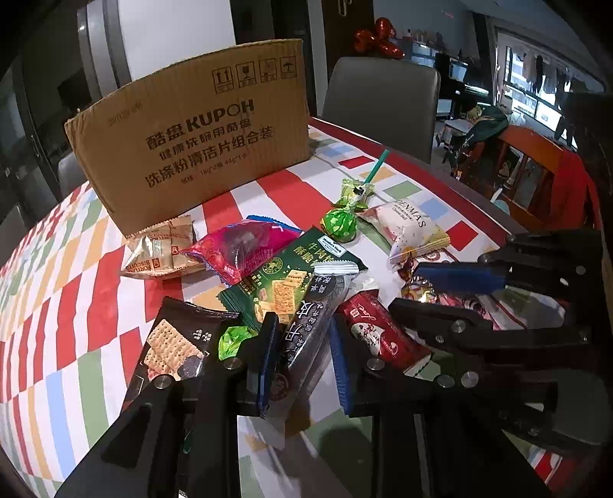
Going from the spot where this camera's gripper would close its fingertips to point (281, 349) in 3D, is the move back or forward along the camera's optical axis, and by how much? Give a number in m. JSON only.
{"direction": "back", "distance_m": 0.025}

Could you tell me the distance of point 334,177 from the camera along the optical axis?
0.236 m

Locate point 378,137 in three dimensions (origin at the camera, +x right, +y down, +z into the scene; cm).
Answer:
(22.6, -37.0, 61.3)

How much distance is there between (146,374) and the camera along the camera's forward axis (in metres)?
0.103

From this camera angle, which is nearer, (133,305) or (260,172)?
(133,305)

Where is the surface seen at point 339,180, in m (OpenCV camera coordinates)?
(0.037, -0.083, 0.233)

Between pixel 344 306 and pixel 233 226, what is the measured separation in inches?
3.61

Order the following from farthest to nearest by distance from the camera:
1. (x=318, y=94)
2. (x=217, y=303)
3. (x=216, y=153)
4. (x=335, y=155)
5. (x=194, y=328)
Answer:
1. (x=318, y=94)
2. (x=335, y=155)
3. (x=216, y=153)
4. (x=217, y=303)
5. (x=194, y=328)

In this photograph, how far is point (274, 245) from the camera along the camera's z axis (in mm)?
165

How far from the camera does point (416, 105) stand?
47.4 centimetres

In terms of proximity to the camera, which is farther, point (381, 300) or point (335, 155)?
point (335, 155)

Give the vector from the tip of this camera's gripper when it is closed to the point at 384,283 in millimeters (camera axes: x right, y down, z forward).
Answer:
(54, -19, 20)

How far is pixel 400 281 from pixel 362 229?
55mm

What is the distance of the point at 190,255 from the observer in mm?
145

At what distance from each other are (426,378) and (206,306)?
14.6cm

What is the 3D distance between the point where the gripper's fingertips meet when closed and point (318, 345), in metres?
0.023

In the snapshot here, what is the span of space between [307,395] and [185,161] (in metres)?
0.211

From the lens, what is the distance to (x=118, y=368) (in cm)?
11.7

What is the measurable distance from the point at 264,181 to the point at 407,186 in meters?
0.152

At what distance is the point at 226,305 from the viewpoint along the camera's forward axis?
146mm

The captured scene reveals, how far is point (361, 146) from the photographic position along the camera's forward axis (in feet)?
0.943

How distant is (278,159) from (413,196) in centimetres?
14.9

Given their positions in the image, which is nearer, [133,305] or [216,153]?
[133,305]

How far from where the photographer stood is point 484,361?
64 millimetres

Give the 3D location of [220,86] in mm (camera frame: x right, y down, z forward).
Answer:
(-71, -149, 151)

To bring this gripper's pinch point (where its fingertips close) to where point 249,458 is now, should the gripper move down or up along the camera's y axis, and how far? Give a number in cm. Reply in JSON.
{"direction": "down", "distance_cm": 6.7}

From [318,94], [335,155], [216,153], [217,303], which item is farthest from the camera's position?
[318,94]
